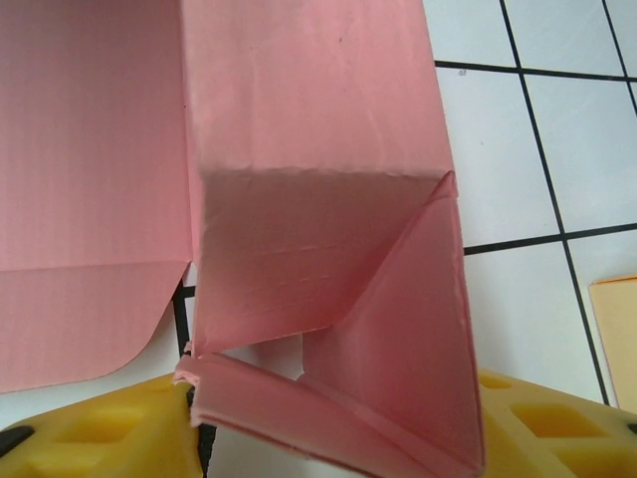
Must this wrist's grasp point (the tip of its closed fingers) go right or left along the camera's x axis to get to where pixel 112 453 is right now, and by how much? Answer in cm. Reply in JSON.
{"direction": "left", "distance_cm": 3.2}

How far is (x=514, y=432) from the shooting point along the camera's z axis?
0.061 m

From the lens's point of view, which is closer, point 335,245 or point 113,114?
point 335,245

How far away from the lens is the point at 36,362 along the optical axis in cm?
12.0

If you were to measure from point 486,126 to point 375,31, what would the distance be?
169 millimetres

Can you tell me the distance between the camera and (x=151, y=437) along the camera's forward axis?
0.062 meters

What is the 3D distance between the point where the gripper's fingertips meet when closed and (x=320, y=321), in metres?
0.016

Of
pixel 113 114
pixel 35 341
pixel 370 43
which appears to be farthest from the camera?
pixel 113 114

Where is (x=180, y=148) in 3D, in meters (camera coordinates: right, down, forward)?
(-0.052, -0.036, 0.148)

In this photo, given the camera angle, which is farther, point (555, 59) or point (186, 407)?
point (555, 59)

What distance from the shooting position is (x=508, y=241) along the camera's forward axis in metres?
0.199

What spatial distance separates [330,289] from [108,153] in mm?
105

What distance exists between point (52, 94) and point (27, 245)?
2.13 inches

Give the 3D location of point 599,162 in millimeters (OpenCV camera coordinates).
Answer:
(172, -49, 238)

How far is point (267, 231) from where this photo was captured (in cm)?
6.1

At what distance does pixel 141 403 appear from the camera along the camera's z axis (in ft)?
0.236

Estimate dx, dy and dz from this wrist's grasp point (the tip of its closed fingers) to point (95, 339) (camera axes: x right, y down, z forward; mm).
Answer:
(-75, -3, 34)

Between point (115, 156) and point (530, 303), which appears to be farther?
point (530, 303)

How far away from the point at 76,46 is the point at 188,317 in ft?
0.351

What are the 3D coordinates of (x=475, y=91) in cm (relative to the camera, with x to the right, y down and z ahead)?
(8.5, -8.2, 21.2)

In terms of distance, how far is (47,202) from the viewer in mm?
129

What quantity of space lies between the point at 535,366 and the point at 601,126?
162 mm

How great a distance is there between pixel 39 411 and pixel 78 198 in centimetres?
6.8

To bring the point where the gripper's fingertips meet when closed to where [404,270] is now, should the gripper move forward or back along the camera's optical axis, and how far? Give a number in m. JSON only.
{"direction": "back", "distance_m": 0.024}

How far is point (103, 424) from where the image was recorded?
0.071 metres

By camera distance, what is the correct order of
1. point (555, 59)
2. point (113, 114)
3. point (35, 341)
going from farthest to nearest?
point (555, 59) → point (113, 114) → point (35, 341)

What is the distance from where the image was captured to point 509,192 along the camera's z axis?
20.6 centimetres
